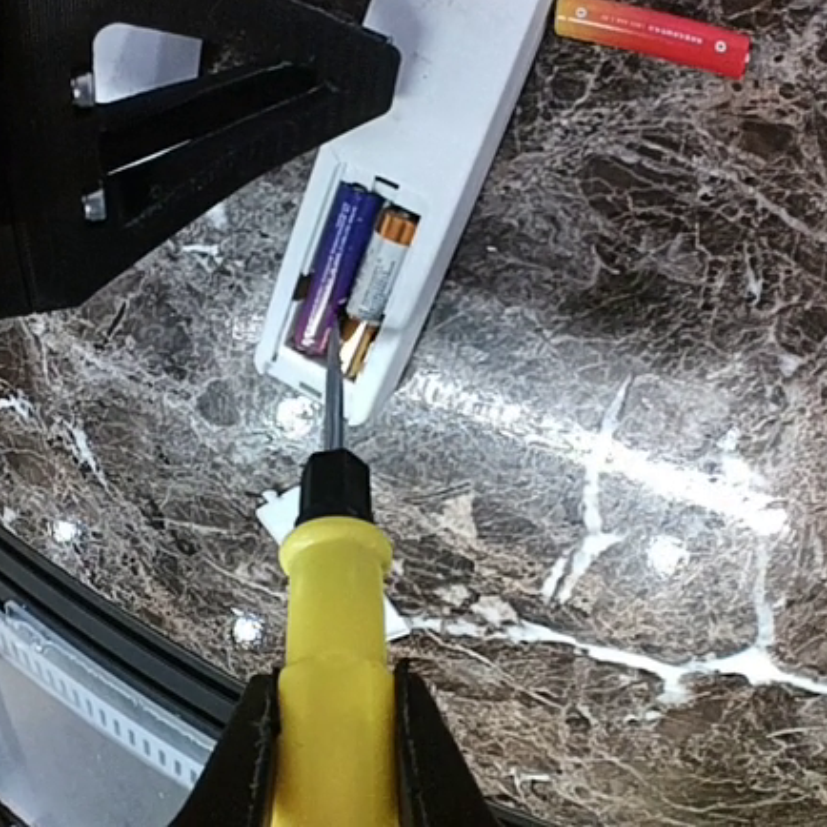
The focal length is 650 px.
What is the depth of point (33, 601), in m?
0.32
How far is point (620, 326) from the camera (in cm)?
14.6
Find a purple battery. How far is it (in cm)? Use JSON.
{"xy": [355, 208], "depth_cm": 14.7}
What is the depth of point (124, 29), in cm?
15.8
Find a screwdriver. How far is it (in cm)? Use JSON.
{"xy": [338, 780], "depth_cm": 6.3}
